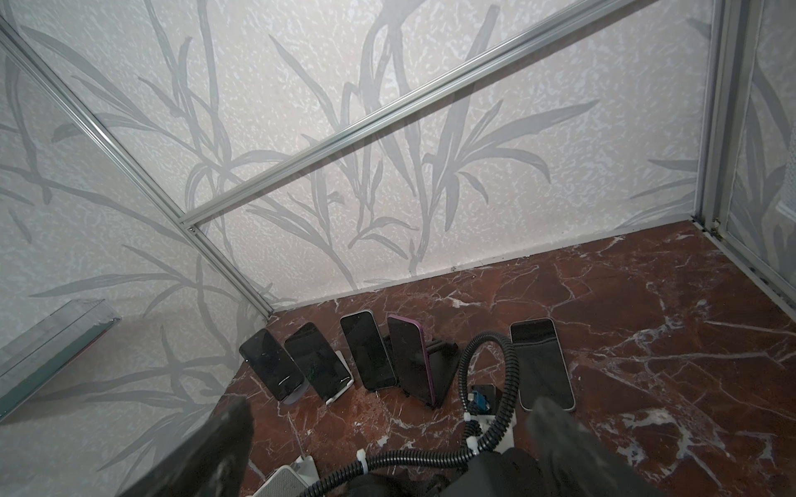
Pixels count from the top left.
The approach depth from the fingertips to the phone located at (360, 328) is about 34.4 centimeters.
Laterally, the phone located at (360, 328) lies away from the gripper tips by 4.5 centimeters left.
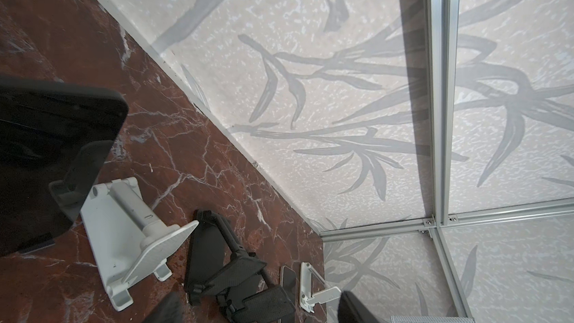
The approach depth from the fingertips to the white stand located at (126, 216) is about 14.7 centimeters.
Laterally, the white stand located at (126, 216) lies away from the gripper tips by 14.5 centimeters left.
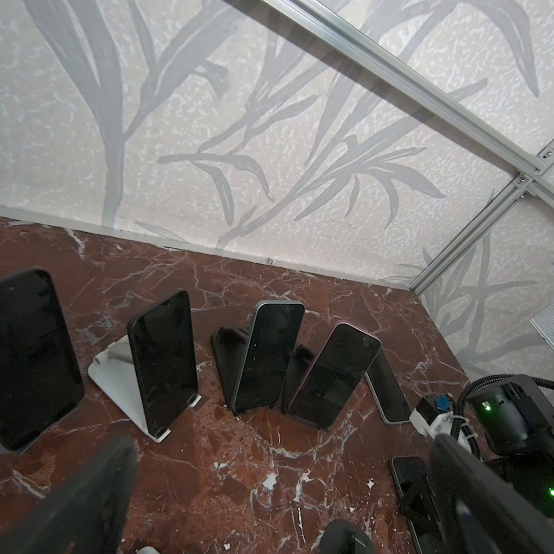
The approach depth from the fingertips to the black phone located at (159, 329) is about 19.0 centimeters.
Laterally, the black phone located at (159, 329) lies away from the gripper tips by 11.7 centimeters left.
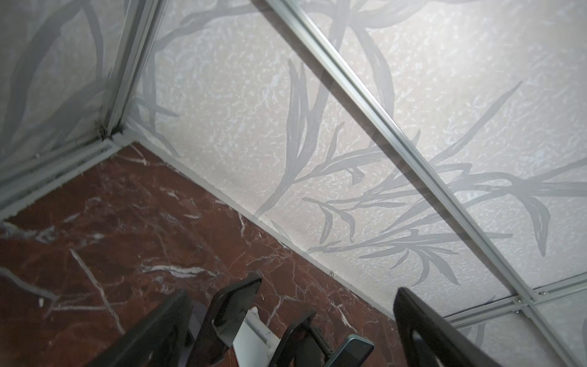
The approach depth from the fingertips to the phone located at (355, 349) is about 13.5 centimeters.
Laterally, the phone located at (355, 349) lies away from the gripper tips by 11.2 centimeters right.
